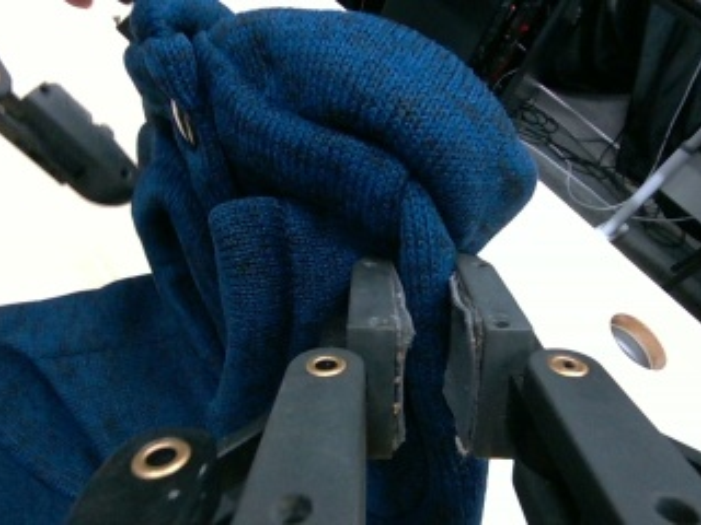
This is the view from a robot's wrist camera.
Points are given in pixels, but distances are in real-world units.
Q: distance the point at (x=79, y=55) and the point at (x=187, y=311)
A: As the crow flies, the point at (x=79, y=55) to the point at (x=187, y=311) is 0.286 metres.
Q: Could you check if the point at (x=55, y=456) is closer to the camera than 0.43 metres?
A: Yes
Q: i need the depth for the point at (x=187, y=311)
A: The image puts the point at (x=187, y=311) at a depth of 0.175 metres.
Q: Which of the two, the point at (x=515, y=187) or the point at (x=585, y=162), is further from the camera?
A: Checking the point at (x=515, y=187) against the point at (x=585, y=162), the farther from the camera turns out to be the point at (x=585, y=162).
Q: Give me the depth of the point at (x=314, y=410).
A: The point at (x=314, y=410) lies at roughly 0.063 metres from the camera.
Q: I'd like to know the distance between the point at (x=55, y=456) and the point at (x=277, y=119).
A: The 3D distance between the point at (x=55, y=456) and the point at (x=277, y=119) comes to 0.171 metres.
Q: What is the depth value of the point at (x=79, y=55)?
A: The point at (x=79, y=55) appears at a camera distance of 0.358 metres.
